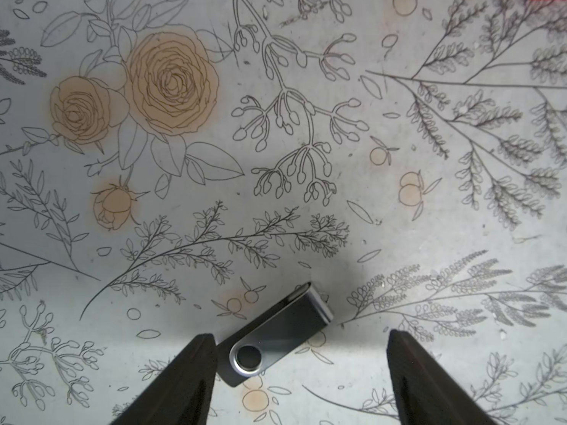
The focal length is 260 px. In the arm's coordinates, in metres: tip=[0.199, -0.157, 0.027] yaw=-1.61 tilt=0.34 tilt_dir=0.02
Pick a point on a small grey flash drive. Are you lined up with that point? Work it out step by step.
Small grey flash drive: at (299, 316)
Going straight down, the gripper lands at: (298, 324)
Gap right in the picture ≈ 0.000 m
Gap up in the picture ≈ 0.003 m
Picture right, in the arm's axes = (cos(yaw), sin(yaw)) = (cos(-1.61), sin(-1.61)) = (-0.039, -0.999)
Picture up, in the arm's axes = (-sin(yaw), cos(yaw)) = (0.999, -0.039)
Move = gap right × picture right + gap up × picture up = 0.000 × (-0.039, -0.999) + 0.003 × (0.999, -0.039) = (0.003, 0.000) m
Goal = tip + move = (0.199, -0.157) + (0.003, 0.000) = (0.202, -0.157) m
Distance to move = √(0.003² + 0.000²) = 0.003 m
Lined up (within 0.02 m)? 0.003 < 0.02, so yes
